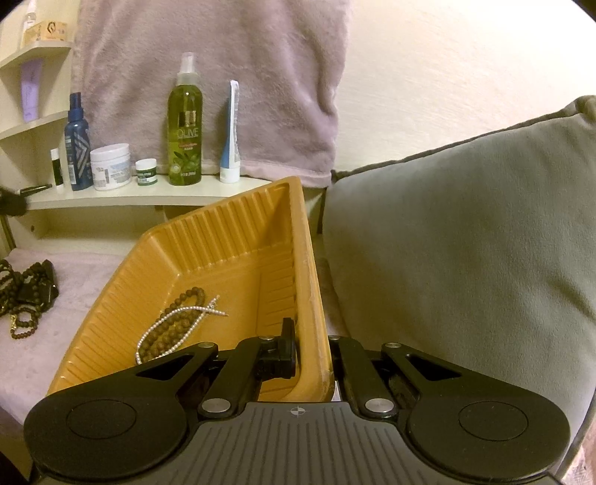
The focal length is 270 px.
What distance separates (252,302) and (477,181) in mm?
198

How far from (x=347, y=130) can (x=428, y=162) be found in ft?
0.717

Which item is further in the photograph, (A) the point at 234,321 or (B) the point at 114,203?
(B) the point at 114,203

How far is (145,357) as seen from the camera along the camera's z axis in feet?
0.621

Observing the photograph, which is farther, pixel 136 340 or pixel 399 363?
pixel 136 340

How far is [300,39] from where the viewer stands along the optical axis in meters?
0.283

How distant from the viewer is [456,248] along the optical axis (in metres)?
0.167

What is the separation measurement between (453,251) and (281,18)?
34.5 centimetres

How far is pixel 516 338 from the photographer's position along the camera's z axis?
0.122 metres

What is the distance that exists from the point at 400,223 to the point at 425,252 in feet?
0.126

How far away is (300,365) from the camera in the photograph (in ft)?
0.303

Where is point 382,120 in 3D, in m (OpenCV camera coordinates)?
(0.142, -0.221, 0.399)

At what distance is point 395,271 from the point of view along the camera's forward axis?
0.698 ft

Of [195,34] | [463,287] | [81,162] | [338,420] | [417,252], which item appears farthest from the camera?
[81,162]

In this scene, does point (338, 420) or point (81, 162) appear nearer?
point (338, 420)

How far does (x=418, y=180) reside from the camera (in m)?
0.215

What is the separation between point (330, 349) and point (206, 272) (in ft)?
0.726

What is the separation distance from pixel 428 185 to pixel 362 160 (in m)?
0.258

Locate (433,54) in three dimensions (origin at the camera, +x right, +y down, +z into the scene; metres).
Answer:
(0.232, -0.338, 0.331)

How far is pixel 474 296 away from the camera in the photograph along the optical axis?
0.494 feet

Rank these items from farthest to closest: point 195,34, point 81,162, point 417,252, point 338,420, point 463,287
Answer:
point 81,162 → point 195,34 → point 417,252 → point 463,287 → point 338,420

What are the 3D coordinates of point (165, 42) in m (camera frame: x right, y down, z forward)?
(-0.178, -0.291, 0.261)

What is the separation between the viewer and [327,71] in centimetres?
30.8
